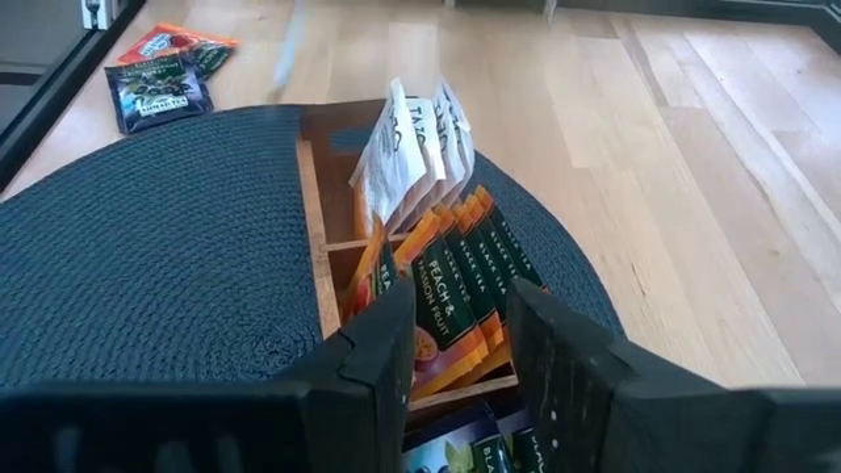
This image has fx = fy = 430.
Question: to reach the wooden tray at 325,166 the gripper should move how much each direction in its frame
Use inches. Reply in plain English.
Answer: Reaching the wooden tray at 325,166 means the fingers travel 2.7 inches left, 0.3 inches up and 5.9 inches forward.

